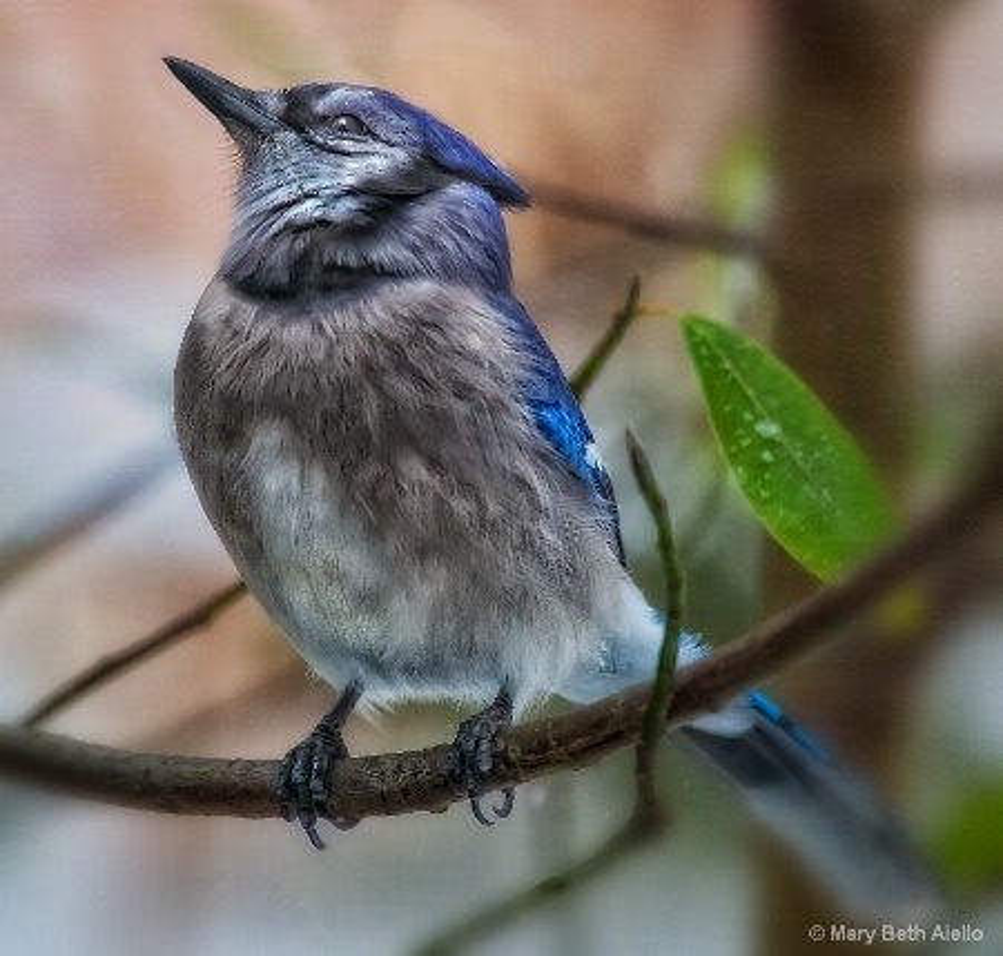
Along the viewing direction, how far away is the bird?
The camera is 49.4 centimetres from the bird.
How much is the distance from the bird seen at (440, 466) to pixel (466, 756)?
About 6.2 centimetres.
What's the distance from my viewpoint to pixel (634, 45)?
The camera is 57.9 centimetres from pixel (634, 45).
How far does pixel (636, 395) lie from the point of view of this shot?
Roughly 55.7 centimetres from the viewpoint.
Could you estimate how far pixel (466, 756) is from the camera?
The camera is 47.6 centimetres from pixel (466, 756).
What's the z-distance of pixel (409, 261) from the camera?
It's about 50.9 centimetres away.
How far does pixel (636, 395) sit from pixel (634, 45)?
They're about 9.0 centimetres apart.
